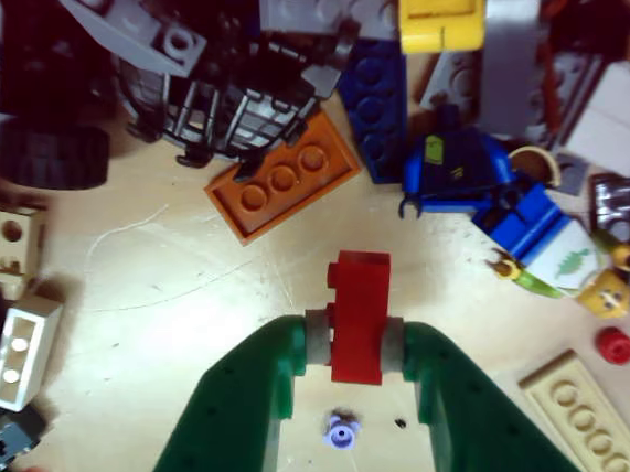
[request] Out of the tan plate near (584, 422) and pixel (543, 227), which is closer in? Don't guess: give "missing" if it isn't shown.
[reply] pixel (543, 227)
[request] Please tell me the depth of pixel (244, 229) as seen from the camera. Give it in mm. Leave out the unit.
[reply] 148
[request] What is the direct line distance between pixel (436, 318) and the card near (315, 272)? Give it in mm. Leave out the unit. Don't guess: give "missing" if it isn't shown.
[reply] missing
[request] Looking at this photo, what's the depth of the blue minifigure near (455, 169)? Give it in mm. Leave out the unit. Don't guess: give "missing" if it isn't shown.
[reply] 133
